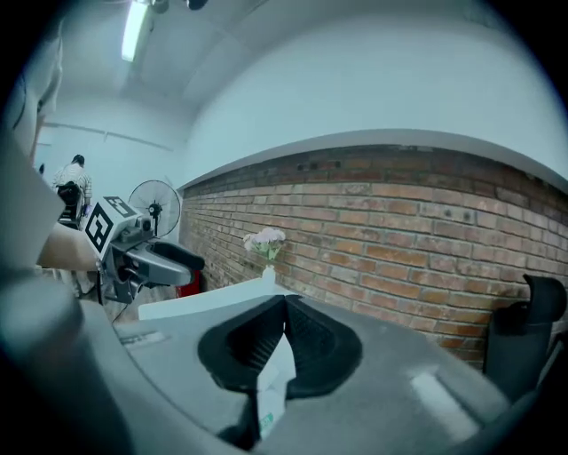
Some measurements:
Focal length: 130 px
> How far off is the spot at (200,306) from whoever took this picture?
Around 39.8 centimetres
> Compared with the spot at (310,286), is the spot at (240,246) farther from the camera? Reply YES or NO.
YES
> Would you say the spot at (175,158) or the spot at (373,191) is farther from the camera?
The spot at (175,158)
> Depth reading at the spot at (190,178)?
Around 138.0 centimetres
> Give me the range from the camera to the spot at (280,131).
Around 57.7 centimetres
> dist the spot at (280,131) to the spot at (310,286)?
Around 76.3 centimetres
